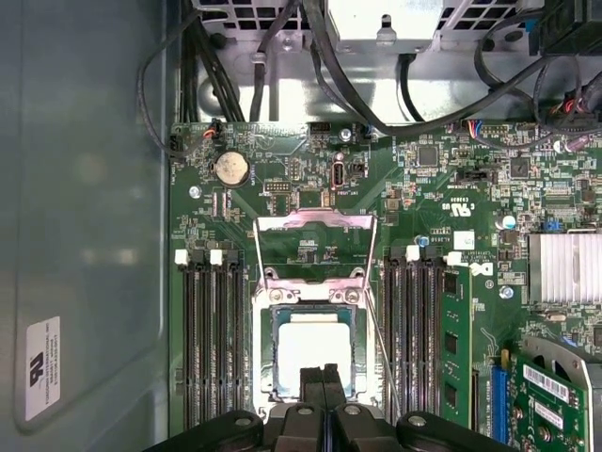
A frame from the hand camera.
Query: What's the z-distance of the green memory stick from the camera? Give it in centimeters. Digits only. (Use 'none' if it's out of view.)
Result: 20.9
